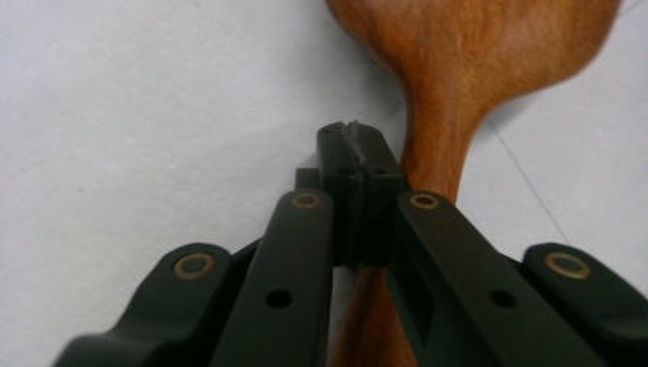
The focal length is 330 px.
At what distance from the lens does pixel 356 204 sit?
0.080 m

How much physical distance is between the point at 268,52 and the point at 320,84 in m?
0.020

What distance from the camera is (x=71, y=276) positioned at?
0.328 feet

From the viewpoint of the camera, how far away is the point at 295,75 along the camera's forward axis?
109 millimetres

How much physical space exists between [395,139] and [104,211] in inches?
3.76

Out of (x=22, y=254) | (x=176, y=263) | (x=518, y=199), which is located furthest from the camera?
(x=518, y=199)

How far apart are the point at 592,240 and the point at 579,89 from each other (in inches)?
2.23

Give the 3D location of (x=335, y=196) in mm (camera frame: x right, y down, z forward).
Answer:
(3, 3, 81)

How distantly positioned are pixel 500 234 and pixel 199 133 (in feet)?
0.358

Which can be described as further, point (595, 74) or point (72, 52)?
point (595, 74)

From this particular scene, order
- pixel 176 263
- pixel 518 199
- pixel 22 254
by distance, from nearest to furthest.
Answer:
pixel 176 263
pixel 22 254
pixel 518 199

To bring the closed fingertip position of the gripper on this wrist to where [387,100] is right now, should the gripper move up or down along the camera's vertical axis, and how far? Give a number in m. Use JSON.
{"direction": "up", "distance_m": 0.024}

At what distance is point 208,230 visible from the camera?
105mm

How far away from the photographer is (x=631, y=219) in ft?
0.410

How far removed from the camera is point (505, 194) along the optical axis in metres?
0.118

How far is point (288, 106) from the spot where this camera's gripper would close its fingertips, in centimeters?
2.7

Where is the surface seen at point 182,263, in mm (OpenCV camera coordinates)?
(-27, 15, 62)

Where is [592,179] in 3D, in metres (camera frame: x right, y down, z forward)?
(0.100, -0.002, 0.123)

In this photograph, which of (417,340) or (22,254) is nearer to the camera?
(417,340)

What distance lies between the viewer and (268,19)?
0.108 meters

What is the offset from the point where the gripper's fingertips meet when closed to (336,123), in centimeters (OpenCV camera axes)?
(0.0, -1.5, 0.2)

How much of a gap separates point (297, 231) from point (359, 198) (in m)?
0.020

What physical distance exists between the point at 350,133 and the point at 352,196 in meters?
0.023

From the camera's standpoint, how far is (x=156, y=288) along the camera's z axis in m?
0.056

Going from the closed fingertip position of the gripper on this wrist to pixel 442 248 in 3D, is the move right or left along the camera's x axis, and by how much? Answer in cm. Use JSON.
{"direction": "right", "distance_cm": 1.7}

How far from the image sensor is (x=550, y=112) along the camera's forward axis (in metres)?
0.121

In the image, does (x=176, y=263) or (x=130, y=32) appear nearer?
(x=176, y=263)
